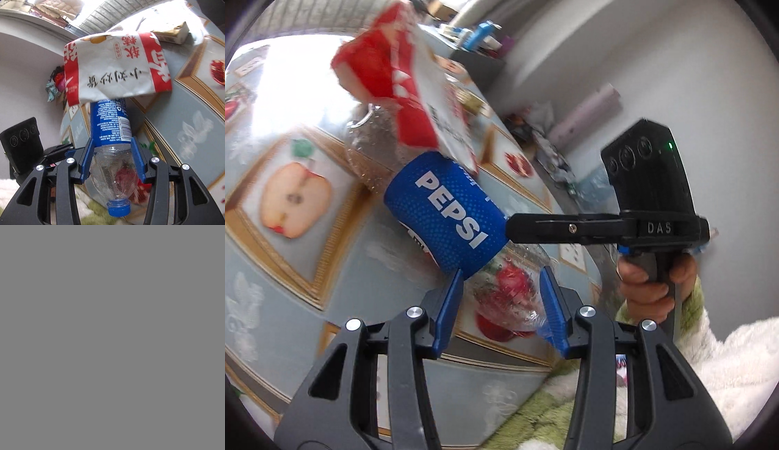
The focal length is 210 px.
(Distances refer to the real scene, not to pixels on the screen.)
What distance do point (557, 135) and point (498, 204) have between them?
155.0cm

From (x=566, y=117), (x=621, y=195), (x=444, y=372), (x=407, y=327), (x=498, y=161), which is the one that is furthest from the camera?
(x=566, y=117)

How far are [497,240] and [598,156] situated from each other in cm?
175.6

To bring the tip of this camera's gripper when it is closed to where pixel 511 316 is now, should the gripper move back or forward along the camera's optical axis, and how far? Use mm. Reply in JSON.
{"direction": "forward", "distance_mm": 48}

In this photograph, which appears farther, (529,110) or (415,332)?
(529,110)

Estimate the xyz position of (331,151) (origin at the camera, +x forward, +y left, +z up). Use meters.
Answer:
(0.139, 0.155, 0.062)

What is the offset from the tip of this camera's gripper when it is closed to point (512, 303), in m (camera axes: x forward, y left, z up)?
(0.055, -0.008, -0.042)

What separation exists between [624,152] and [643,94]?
172.4cm

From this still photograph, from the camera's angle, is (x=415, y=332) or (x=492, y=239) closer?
(x=415, y=332)

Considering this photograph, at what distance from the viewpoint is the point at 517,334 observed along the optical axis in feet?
0.560

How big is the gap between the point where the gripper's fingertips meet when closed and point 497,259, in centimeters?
7.2

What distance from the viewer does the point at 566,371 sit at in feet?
0.567

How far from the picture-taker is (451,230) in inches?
4.80

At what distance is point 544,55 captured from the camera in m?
1.049

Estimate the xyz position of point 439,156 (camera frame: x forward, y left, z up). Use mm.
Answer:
(124, 40, 40)

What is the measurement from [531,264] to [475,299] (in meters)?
0.082

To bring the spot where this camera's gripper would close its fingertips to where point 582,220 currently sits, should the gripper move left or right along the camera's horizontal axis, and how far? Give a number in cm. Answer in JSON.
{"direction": "right", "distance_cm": 4.6}

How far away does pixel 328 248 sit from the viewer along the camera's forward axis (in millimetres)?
110

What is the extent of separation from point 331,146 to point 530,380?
0.919 feet

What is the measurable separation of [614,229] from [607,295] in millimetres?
1369

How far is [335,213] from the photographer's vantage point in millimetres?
124

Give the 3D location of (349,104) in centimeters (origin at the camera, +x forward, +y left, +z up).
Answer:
(16.9, 17.9, 13.3)

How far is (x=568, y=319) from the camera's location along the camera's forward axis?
71 millimetres

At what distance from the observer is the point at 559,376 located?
0.543 ft

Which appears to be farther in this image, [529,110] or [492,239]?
[529,110]

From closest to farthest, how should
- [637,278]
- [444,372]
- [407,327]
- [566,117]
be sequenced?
[407,327] < [444,372] < [637,278] < [566,117]

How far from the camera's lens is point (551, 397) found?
0.145m
